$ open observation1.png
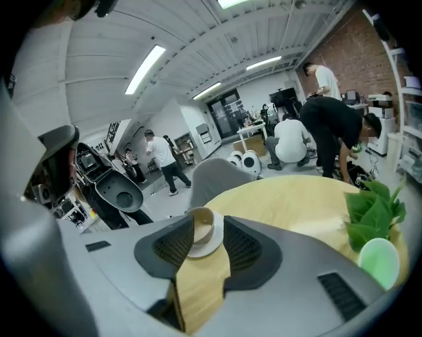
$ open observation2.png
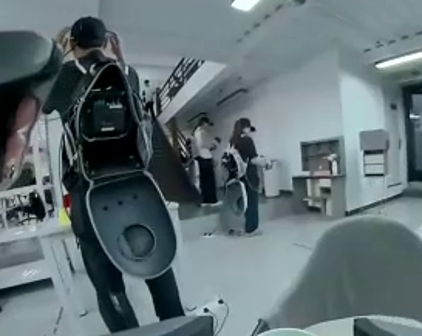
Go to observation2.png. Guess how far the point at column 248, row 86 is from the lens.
17.8ft

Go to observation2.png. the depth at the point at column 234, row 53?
12.4ft

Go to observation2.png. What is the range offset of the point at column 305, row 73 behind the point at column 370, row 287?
11.5ft

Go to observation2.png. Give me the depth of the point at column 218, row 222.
11.5ft

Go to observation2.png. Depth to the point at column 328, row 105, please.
11.6ft

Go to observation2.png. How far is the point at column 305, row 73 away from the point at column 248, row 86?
5.6ft

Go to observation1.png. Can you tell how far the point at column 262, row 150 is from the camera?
7.1ft

